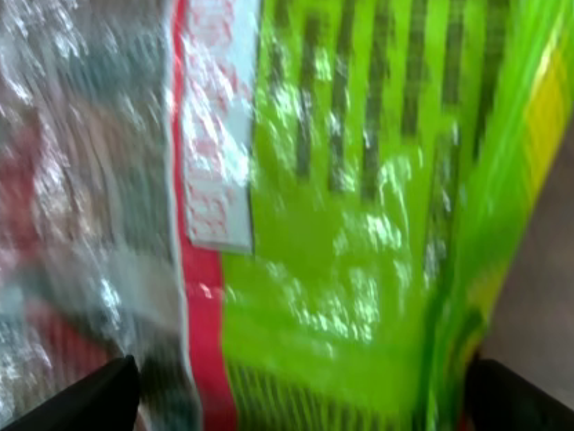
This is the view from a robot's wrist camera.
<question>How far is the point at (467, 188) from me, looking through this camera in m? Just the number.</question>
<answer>0.076</answer>
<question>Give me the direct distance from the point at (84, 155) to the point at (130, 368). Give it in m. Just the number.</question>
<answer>0.052</answer>
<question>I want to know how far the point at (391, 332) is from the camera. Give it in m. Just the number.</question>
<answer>0.080</answer>
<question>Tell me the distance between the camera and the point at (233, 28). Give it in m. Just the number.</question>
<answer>0.083</answer>
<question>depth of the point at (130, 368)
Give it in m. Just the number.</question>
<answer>0.092</answer>
